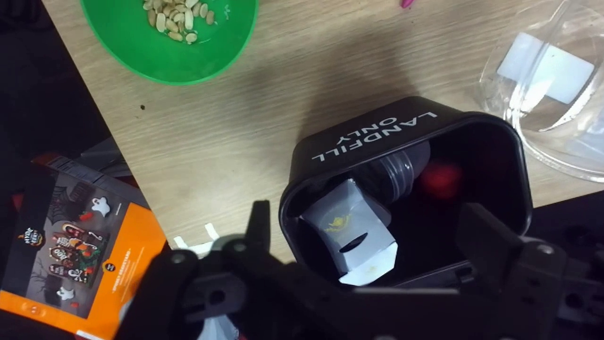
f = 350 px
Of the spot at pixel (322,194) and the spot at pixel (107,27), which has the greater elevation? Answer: the spot at pixel (322,194)
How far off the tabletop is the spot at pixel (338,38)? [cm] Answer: 0.0 cm
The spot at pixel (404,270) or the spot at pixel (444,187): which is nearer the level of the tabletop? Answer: the spot at pixel (444,187)
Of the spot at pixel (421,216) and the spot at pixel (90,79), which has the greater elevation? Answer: the spot at pixel (421,216)
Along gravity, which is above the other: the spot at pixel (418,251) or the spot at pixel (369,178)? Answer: the spot at pixel (418,251)
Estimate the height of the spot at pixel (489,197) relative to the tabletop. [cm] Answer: 12.0 cm
